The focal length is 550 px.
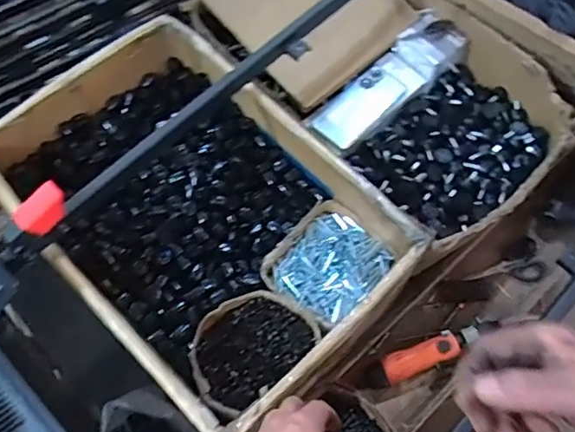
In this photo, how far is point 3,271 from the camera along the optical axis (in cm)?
60.6

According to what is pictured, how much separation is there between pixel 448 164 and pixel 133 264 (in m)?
0.504

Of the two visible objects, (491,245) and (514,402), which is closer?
(514,402)

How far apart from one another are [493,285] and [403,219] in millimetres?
281

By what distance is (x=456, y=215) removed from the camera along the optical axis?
84.0 cm

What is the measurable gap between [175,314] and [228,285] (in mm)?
82

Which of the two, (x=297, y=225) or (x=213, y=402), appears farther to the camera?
(x=297, y=225)

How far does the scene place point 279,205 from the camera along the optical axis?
82.7 centimetres

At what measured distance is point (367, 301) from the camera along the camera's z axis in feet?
2.156

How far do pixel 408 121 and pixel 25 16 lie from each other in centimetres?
126.9

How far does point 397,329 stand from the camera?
85.9cm

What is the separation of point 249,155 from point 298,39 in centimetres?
18.1

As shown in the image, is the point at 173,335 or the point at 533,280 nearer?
the point at 173,335

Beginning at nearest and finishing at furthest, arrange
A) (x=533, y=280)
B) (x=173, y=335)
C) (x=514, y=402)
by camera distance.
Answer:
(x=514, y=402)
(x=173, y=335)
(x=533, y=280)

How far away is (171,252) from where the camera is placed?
2.627 feet

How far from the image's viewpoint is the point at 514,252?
87.9 centimetres

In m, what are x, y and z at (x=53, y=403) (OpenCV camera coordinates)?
(-0.345, 0.276, 0.817)

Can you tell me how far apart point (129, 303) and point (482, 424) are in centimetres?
51.6

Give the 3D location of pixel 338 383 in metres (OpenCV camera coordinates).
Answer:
(0.068, 0.225, 0.739)

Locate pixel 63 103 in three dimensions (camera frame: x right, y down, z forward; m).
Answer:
(-0.324, -0.162, 0.813)

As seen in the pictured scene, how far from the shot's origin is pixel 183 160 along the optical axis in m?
0.840

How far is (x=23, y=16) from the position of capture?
5.323 feet

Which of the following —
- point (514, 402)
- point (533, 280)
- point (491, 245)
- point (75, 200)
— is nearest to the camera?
point (514, 402)
